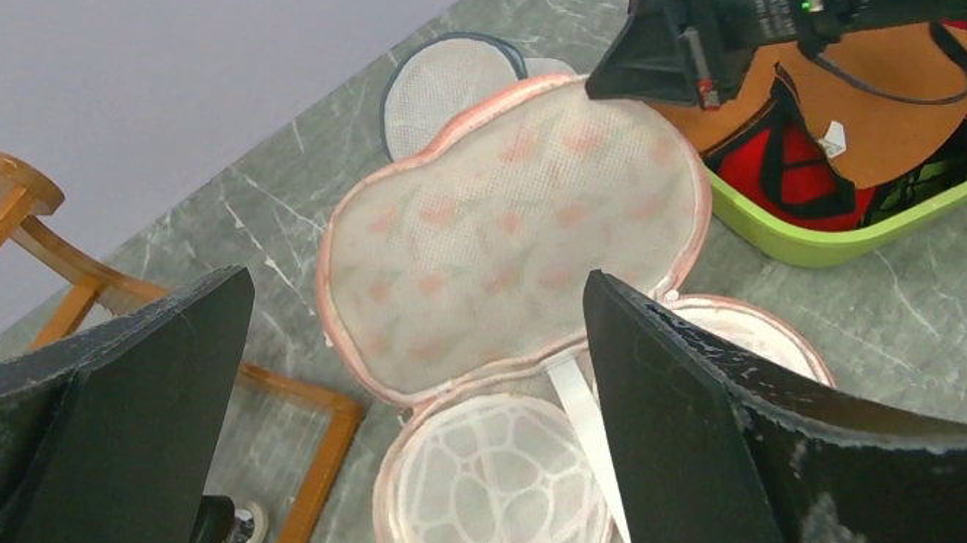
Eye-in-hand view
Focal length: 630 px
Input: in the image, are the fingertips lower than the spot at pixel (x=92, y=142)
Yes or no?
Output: Yes.
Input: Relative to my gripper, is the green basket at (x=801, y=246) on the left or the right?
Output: From what I can see, right.
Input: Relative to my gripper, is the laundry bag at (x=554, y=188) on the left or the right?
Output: From what I can see, right.
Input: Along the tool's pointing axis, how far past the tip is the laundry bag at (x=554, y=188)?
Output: Approx. 19.4cm.
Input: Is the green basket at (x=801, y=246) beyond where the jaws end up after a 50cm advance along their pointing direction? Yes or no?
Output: No
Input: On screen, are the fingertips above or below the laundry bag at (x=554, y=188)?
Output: The fingertips appear below the laundry bag at (x=554, y=188) in the camera image.
